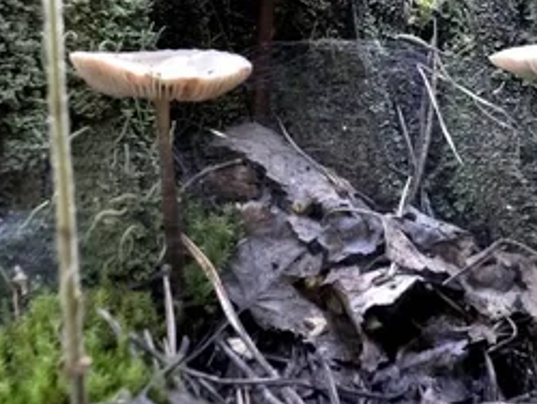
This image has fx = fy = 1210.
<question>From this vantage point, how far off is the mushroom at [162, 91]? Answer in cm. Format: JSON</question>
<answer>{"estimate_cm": 40.2}</answer>
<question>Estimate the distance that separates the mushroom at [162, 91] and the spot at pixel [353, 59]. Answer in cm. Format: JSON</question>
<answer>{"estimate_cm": 13.2}</answer>
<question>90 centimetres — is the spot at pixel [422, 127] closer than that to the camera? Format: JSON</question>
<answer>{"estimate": true}</answer>
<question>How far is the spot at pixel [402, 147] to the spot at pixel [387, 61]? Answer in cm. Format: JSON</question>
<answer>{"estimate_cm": 4.0}</answer>
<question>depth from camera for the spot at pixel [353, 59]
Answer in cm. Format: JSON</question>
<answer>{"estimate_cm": 50.8}</answer>
